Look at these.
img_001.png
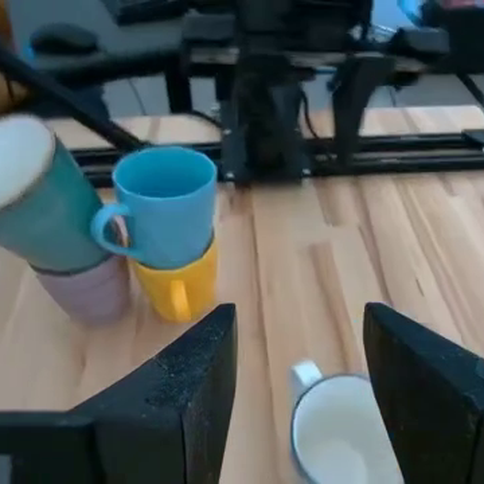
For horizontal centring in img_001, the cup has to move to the right.
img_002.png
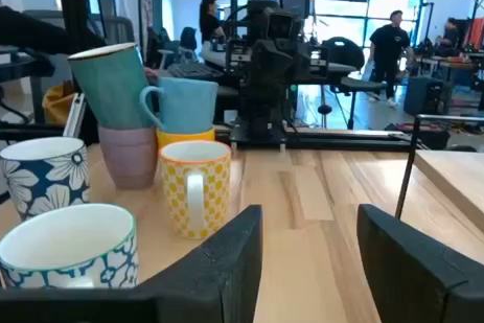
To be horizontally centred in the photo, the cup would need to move right.
